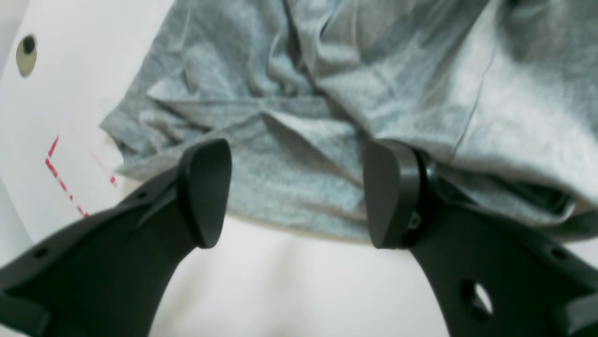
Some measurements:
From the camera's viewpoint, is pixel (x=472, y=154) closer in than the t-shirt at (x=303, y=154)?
Yep
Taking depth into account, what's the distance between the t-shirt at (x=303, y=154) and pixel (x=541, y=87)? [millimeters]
158 millimeters
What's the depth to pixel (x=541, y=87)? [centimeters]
14.5 centimeters
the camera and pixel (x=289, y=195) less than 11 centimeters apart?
Nope
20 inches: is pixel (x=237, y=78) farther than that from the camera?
Nope
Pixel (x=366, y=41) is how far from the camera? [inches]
7.1 inches
